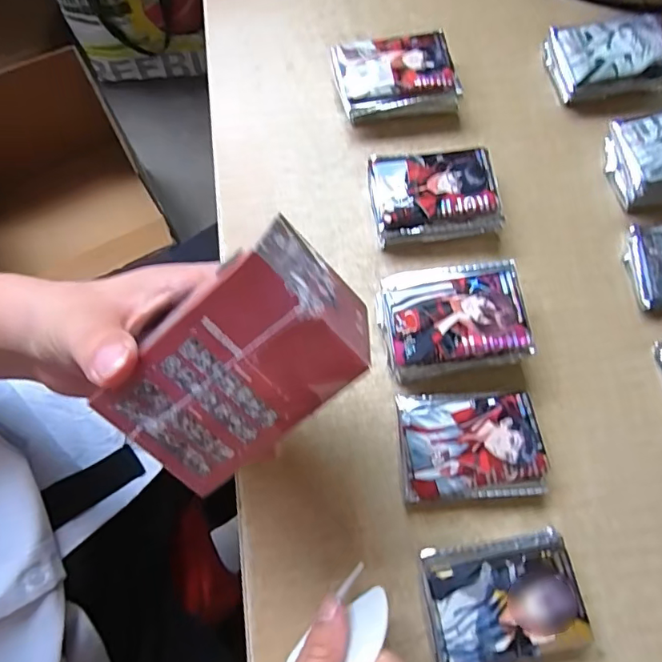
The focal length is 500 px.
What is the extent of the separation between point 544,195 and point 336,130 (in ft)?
0.559

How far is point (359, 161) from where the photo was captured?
0.385 metres

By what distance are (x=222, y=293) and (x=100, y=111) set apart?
0.792 m

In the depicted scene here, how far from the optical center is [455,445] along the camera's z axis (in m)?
0.315

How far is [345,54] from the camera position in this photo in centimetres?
37.7

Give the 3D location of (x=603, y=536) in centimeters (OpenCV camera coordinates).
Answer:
(17.5, 13.2, 32.3)

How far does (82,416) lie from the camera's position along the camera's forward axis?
0.462 m

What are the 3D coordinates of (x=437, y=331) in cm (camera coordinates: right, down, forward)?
(6.8, 0.0, 31.7)

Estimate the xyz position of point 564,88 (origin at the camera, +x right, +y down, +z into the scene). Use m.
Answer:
(0.186, -0.193, 0.389)

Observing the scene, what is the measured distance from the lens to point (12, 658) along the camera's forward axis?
31.2cm

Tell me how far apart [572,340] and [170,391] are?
28.2 centimetres

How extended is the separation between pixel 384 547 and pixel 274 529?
6.9cm

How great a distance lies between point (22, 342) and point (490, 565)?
288mm

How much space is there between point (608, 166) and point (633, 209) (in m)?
0.041

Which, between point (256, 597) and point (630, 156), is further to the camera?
point (630, 156)

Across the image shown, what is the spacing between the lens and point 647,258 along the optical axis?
359 millimetres

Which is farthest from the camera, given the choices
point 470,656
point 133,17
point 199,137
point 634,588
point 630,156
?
point 199,137

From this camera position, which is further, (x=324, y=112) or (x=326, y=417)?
(x=324, y=112)

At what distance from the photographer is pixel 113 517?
1.361ft

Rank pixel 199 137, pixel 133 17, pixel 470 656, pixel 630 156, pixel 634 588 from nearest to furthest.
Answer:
pixel 470 656, pixel 634 588, pixel 630 156, pixel 133 17, pixel 199 137

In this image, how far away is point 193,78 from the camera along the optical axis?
1.060 m

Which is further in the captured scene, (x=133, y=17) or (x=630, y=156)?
(x=133, y=17)

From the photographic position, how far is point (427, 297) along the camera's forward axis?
1.080ft
